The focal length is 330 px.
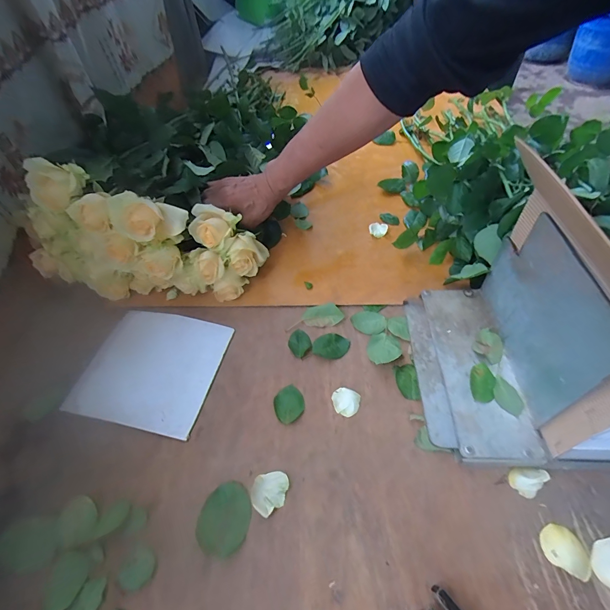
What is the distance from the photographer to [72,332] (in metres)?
0.490

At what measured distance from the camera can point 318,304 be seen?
47.9cm

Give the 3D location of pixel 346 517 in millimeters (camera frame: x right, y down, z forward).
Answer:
(40, 207, 320)

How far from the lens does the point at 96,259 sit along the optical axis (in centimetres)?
43.2

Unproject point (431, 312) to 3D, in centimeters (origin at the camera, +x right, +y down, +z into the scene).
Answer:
(16.6, 1.0, 42.9)

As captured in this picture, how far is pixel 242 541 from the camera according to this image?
0.312 m

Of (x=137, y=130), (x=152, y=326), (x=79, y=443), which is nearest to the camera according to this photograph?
(x=79, y=443)

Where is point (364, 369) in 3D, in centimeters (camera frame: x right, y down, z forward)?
(7.5, 8.2, 41.3)

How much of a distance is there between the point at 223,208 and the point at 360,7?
0.983m

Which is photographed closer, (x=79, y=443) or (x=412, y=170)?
(x=79, y=443)

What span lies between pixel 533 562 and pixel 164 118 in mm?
795

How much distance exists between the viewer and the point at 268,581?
0.292 meters

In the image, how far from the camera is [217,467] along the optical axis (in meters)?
0.355

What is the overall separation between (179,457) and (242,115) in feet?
2.261

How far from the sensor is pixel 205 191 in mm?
504

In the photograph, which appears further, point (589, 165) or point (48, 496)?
point (589, 165)

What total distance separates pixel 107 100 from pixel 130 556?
615 millimetres

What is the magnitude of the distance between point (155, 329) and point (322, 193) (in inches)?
15.92

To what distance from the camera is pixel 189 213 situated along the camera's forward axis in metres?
0.435

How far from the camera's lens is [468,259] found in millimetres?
480

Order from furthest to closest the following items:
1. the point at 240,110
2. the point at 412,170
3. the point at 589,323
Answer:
the point at 240,110 > the point at 412,170 > the point at 589,323

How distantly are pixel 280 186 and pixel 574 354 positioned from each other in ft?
1.323
